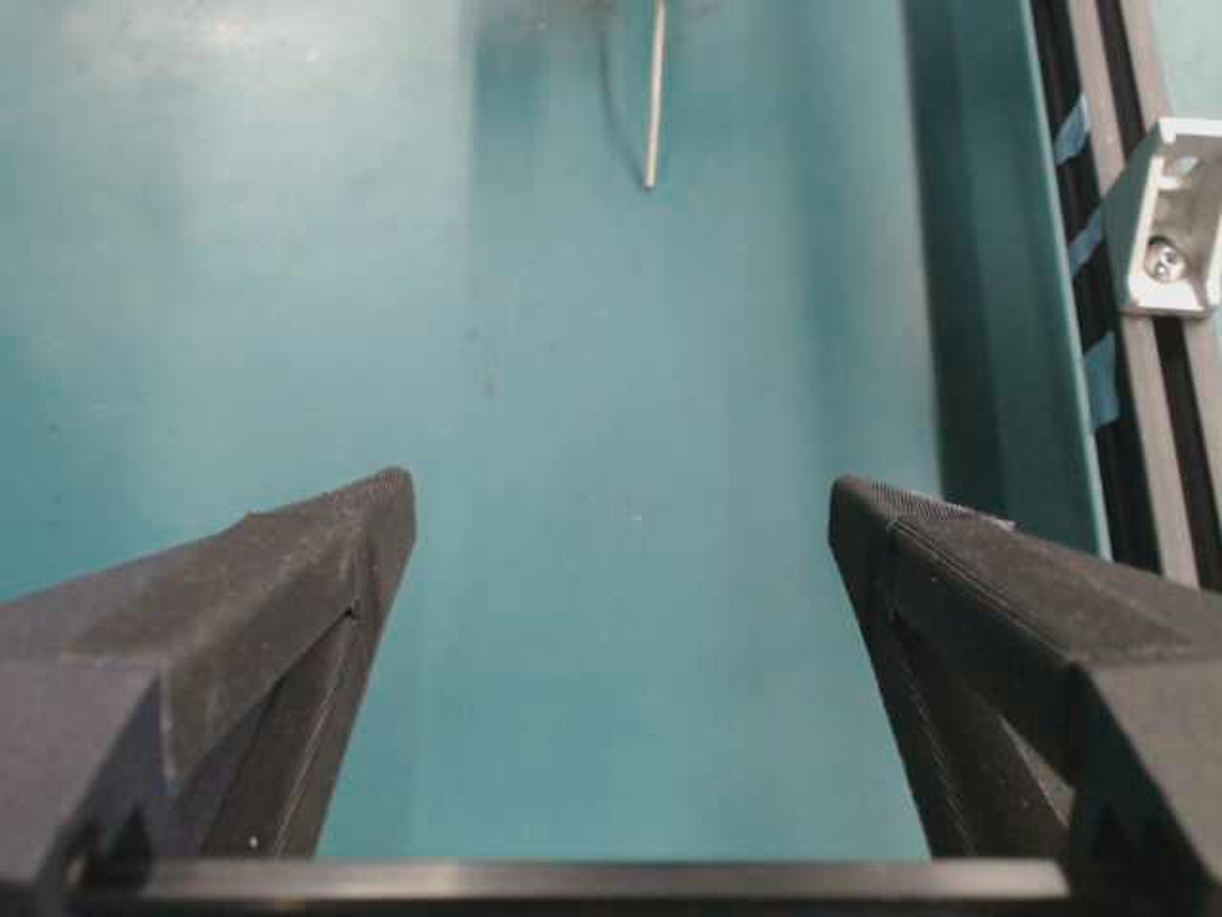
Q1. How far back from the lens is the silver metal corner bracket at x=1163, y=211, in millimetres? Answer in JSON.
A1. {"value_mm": 251}

